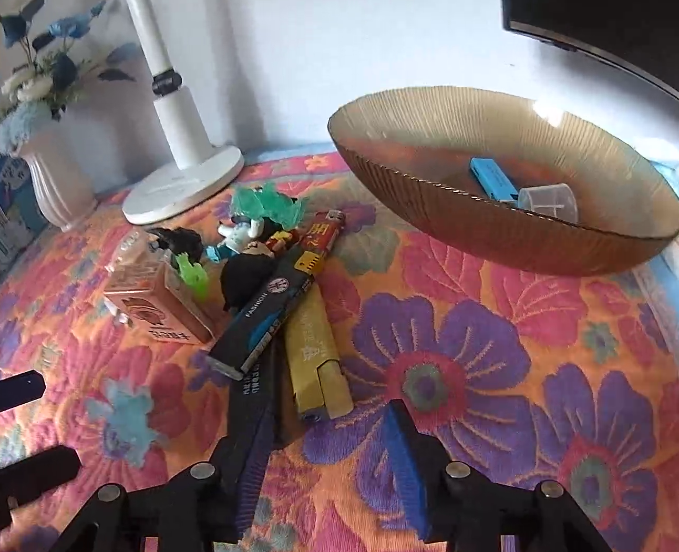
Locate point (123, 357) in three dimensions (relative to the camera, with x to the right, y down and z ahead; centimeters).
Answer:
(-14.0, 4.8, 17.0)

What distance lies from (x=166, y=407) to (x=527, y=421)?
17.8 centimetres

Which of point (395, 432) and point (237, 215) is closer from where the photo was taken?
point (395, 432)

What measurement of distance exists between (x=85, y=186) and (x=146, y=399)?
1.332ft

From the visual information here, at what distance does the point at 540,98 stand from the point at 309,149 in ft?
0.984

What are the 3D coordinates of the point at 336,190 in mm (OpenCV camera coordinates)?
(-2, -75, 279)

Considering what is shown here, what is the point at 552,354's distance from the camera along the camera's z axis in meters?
0.138

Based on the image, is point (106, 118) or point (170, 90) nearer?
point (170, 90)

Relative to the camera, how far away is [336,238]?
22.5 centimetres

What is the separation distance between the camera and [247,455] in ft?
0.253

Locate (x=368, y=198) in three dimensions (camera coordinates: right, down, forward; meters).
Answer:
(0.024, -0.064, 0.262)

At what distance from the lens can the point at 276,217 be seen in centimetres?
19.6

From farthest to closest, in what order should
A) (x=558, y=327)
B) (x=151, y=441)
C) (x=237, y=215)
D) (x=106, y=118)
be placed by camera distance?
(x=106, y=118)
(x=237, y=215)
(x=558, y=327)
(x=151, y=441)

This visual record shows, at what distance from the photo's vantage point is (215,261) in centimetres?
20.6

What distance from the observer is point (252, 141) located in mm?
421

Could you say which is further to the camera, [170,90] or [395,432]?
[170,90]

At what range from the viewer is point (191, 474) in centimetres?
6.4

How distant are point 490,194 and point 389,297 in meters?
0.143

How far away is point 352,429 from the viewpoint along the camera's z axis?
12.6cm

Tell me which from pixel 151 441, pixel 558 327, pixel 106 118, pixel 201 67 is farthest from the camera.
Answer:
pixel 106 118

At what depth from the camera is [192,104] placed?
31.9cm

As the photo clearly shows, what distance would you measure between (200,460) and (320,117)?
398 mm

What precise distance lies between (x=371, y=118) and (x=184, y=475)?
28.5 cm
